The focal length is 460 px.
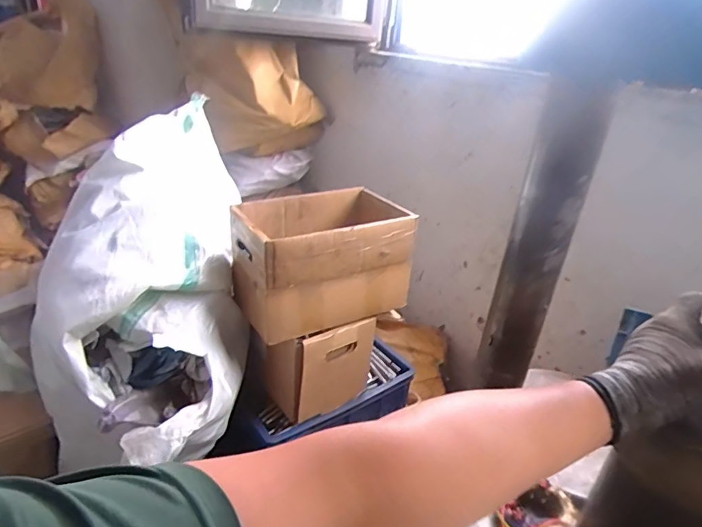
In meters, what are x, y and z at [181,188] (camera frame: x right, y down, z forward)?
(-0.421, -0.187, 1.134)

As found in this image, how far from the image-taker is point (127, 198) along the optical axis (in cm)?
92.3

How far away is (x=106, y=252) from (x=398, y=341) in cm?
80.2

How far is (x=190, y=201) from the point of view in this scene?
3.798ft

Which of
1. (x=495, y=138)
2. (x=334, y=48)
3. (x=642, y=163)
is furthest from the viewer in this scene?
(x=334, y=48)

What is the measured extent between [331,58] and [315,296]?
914 mm

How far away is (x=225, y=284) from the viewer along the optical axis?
841mm

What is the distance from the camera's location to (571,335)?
1.080m

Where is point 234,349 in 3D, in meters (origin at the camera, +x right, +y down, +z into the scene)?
(-0.222, 0.164, 0.867)

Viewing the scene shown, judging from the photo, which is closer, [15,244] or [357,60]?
[357,60]

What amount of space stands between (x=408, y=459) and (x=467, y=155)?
3.618 ft

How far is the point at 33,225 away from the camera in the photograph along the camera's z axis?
67.71 inches

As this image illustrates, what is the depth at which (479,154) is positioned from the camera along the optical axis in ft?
4.143

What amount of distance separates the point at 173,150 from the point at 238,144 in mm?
416

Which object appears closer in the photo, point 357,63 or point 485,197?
point 485,197

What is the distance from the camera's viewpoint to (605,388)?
1.266 feet

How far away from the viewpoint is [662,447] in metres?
0.427

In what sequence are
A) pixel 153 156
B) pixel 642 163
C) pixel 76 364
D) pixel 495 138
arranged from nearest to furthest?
pixel 76 364, pixel 642 163, pixel 153 156, pixel 495 138

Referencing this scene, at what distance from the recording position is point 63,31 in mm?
1534

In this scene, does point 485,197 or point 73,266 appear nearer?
point 73,266

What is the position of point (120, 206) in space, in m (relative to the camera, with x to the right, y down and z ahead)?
(-0.442, -0.109, 0.873)

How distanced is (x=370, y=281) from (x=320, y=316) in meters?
0.112

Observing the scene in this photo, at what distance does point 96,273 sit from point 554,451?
2.324 ft
